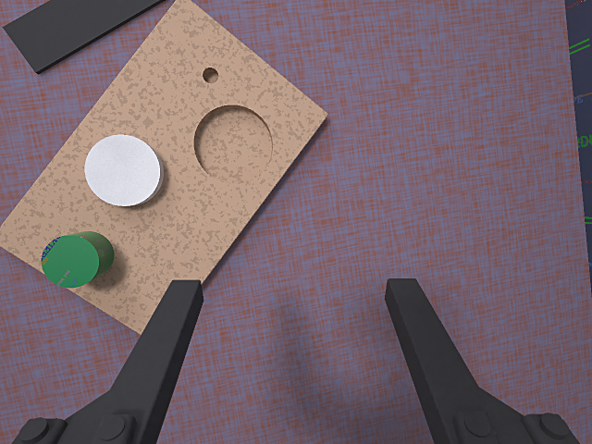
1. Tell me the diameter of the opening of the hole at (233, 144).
roughly 4.8cm
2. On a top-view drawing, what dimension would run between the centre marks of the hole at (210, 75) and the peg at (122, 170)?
roughly 7.5cm
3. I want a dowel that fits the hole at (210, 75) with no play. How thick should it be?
roughly 0.9cm
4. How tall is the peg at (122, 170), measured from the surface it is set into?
roughly 0.9cm
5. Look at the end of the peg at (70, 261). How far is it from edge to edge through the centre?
roughly 2.8cm
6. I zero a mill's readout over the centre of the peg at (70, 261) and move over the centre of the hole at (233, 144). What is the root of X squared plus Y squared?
roughly 10.7cm
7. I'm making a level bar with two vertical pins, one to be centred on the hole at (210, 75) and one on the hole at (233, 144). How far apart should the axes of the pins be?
roughly 4.2cm
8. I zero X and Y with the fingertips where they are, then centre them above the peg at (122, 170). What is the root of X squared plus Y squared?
roughly 9.4cm
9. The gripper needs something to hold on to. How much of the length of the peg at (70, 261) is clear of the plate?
roughly 2.3cm
